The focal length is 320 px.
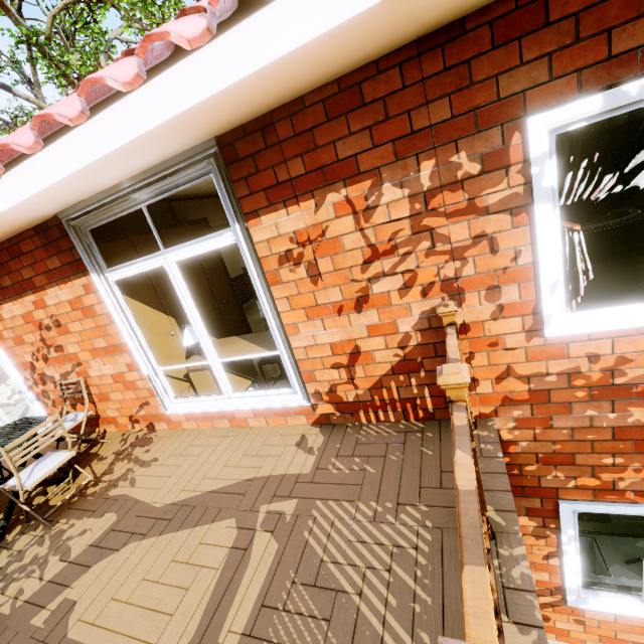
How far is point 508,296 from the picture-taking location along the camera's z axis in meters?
2.26

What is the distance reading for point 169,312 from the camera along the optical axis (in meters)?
4.25

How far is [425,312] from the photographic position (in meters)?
2.49

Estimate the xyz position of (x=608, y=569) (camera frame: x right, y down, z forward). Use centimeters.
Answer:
(289, 249, 325)

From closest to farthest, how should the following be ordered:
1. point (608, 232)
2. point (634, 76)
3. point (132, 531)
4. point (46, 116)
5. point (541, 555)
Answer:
point (634, 76) → point (46, 116) → point (132, 531) → point (541, 555) → point (608, 232)

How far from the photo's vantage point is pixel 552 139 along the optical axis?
186cm

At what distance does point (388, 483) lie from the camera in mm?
2381

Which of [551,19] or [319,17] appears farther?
[551,19]

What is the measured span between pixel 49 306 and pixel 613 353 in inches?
218

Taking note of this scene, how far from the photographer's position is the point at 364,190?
227cm

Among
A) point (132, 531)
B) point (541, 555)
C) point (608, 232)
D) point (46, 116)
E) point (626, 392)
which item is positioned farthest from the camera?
point (608, 232)

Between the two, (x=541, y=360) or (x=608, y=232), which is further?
(x=608, y=232)

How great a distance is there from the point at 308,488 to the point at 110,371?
9.86 feet

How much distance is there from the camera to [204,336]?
334 cm

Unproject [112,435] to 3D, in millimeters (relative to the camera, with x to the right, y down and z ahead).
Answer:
(-2901, 1566, 4453)

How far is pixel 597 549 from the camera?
3.44m

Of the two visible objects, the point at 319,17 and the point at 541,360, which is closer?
the point at 319,17

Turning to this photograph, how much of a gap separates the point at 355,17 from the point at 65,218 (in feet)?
10.6

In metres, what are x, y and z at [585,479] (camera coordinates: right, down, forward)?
(2.16, 1.29, 2.64)

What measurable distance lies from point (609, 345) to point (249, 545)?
2835 millimetres

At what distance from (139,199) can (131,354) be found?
5.92 ft

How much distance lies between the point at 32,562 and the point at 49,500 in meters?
0.91

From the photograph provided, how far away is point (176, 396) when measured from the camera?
4160mm
